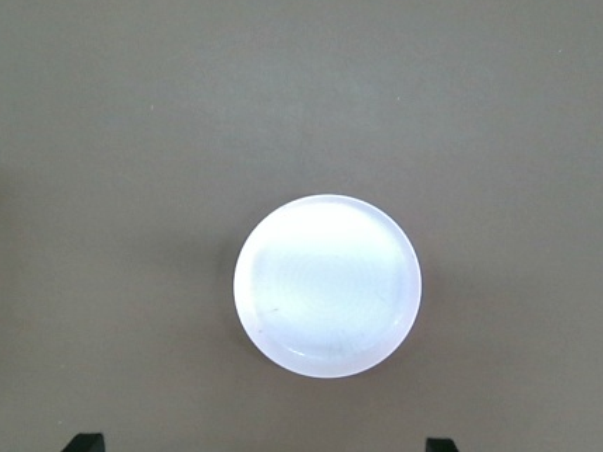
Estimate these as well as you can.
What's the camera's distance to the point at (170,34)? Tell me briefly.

53.4 centimeters.

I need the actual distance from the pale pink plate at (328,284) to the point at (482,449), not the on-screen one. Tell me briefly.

Looks like 24.6 centimeters.

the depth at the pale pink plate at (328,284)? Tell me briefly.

Roughly 54.2 centimeters.

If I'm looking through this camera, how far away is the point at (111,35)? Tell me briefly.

53.6 centimeters from the camera.

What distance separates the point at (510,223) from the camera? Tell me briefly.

Somewhere near 54.0 centimeters.

